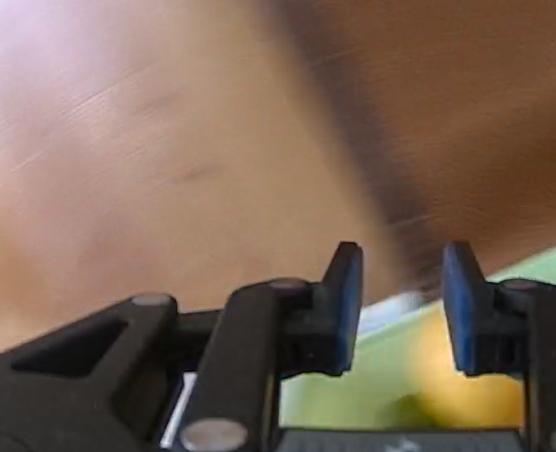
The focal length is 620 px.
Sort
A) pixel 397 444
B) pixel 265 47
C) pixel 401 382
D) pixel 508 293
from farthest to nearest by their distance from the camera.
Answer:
pixel 265 47 → pixel 401 382 → pixel 508 293 → pixel 397 444

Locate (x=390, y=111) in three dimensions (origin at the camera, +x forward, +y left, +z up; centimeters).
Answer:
(36.7, -6.7, 6.8)

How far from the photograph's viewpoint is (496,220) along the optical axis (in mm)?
378

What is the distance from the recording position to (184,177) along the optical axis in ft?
1.479

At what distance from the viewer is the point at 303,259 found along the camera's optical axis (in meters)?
0.451

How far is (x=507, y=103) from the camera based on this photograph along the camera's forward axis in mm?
343

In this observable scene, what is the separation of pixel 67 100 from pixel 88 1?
0.080m

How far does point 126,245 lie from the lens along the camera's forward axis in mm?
496

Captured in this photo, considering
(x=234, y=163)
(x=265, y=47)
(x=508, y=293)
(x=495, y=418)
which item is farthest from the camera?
(x=234, y=163)

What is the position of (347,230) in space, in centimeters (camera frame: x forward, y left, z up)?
(42.8, -4.8, -0.3)

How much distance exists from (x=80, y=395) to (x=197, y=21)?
36.0 cm

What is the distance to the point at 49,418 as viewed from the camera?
6.5cm

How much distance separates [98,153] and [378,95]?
22.6 centimetres

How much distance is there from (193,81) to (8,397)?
367 millimetres

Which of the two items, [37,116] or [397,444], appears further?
[37,116]

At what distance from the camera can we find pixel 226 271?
0.476m

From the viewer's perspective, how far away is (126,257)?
0.501 m

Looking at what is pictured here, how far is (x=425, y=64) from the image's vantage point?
34.6 cm

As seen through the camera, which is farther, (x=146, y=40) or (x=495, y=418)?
(x=146, y=40)

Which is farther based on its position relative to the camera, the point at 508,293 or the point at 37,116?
the point at 37,116

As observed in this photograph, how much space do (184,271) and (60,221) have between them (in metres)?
0.118

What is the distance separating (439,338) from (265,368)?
18.3 cm

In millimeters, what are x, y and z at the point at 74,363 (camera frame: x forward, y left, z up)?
(83, 29, -20)
